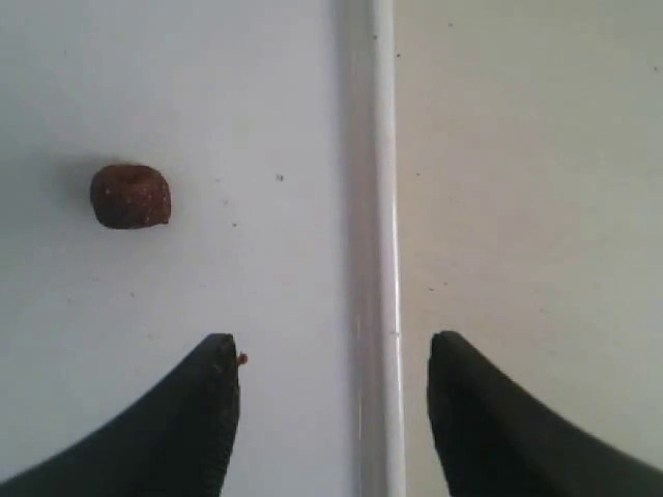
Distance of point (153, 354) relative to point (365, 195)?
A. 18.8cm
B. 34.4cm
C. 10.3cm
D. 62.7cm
C. 10.3cm
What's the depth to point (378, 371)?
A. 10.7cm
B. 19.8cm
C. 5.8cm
B. 19.8cm
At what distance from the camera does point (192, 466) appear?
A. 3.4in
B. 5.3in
A. 3.4in
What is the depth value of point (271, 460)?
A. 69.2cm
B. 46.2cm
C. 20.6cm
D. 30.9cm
C. 20.6cm
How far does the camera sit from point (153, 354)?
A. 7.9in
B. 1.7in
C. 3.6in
A. 7.9in
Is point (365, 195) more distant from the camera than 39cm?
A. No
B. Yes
A. No
